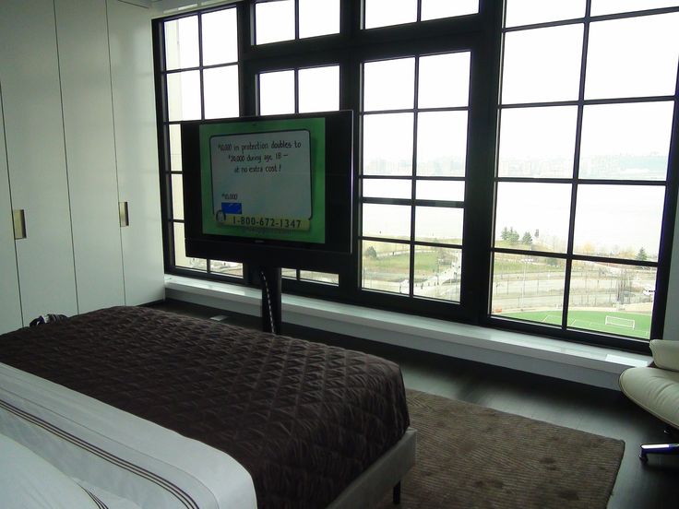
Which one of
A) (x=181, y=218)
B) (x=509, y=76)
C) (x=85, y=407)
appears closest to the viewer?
(x=85, y=407)

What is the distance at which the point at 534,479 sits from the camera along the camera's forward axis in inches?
90.4

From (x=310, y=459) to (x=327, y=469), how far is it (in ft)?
0.31

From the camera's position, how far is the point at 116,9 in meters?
4.46

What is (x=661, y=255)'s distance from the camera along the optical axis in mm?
3006

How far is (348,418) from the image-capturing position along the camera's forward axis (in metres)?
1.74

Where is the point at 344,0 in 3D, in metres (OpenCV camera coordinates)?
(0.04, -1.89, 3.93)

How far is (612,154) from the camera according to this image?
3111 mm

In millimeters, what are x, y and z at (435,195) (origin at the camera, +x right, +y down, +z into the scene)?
(685, -423, 3760)

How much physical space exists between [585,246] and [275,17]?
302 cm

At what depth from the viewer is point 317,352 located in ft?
7.00

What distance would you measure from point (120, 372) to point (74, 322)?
2.44 ft

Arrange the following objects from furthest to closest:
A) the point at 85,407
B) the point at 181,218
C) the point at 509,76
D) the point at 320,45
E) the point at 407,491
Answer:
the point at 181,218
the point at 320,45
the point at 509,76
the point at 407,491
the point at 85,407

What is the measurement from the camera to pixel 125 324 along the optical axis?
2.47 metres

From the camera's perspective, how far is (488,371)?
3.48 meters

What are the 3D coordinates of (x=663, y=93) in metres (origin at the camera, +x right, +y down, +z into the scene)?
(1.79, -0.89, 2.93)

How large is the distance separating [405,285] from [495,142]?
1218mm

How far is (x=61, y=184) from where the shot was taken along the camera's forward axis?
13.7 feet

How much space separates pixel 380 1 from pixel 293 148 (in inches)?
59.7

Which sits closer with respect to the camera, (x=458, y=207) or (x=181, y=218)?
(x=458, y=207)

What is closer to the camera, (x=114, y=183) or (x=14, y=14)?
(x=14, y=14)

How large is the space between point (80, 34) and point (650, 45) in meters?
4.03

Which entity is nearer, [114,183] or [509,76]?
[509,76]
